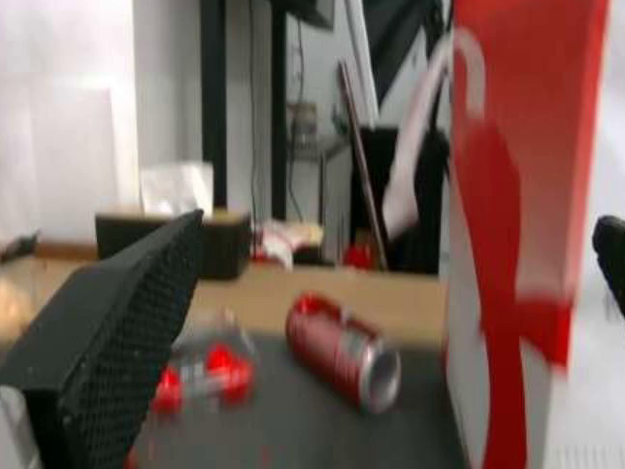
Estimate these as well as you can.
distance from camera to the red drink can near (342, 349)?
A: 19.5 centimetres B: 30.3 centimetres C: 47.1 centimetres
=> C: 47.1 centimetres
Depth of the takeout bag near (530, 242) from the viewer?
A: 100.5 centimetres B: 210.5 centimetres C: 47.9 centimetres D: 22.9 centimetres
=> D: 22.9 centimetres
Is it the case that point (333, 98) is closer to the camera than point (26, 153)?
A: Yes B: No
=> B: No
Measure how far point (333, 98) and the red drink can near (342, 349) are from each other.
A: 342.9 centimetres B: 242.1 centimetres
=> B: 242.1 centimetres
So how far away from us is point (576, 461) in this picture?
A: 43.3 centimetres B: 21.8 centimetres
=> B: 21.8 centimetres
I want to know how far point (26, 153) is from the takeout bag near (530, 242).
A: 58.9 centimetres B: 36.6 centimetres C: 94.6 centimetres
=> C: 94.6 centimetres
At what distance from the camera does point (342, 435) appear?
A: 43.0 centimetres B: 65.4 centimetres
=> A: 43.0 centimetres
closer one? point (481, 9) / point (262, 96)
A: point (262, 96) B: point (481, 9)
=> B: point (481, 9)
